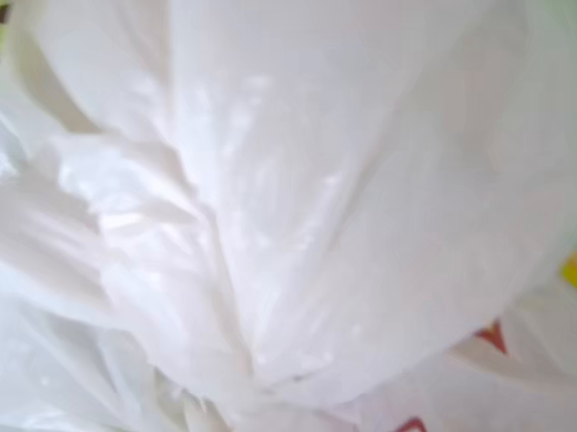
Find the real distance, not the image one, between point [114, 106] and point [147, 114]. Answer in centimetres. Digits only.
0.6
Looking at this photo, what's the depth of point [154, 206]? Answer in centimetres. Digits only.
6.4
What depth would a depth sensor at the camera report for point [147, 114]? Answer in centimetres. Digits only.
6.6
